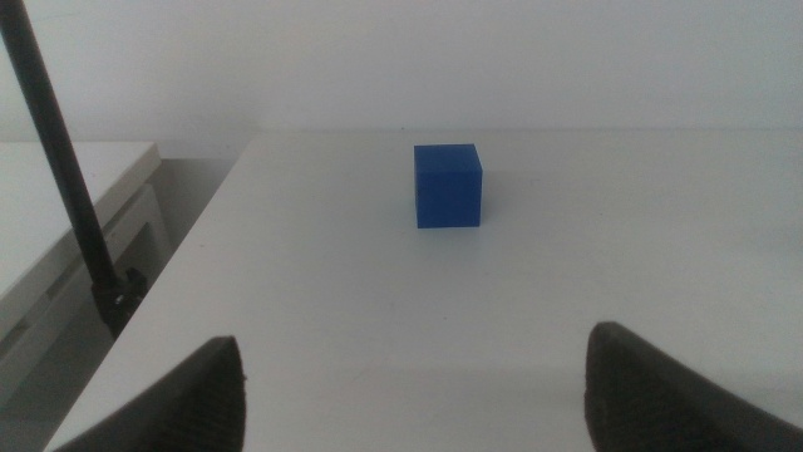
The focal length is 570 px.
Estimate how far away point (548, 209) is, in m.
0.48
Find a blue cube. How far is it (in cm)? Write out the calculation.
Pixel: (448, 186)
Edge pixels: (447, 144), (450, 226)
Apparent span = √((450 − 447)² + (226 − 144)²) = 82 px
Physical span ≈ 6.6 cm
Depth = focal length × physical span ÷ apparent span = 570 × 6.6 ÷ 82 = 45.9 cm
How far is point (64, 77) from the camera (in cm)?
63.2
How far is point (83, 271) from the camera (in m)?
0.48
